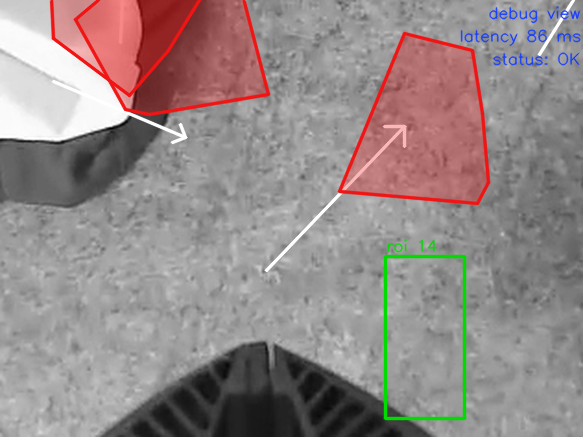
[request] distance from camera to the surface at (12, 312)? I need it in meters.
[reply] 0.247
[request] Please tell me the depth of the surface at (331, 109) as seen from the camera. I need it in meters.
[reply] 0.233
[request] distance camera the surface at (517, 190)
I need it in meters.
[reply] 0.223
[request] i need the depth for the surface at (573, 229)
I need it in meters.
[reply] 0.220
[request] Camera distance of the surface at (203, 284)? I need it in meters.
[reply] 0.237
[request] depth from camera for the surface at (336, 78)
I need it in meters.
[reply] 0.233
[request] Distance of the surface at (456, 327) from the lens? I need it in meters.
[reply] 0.223
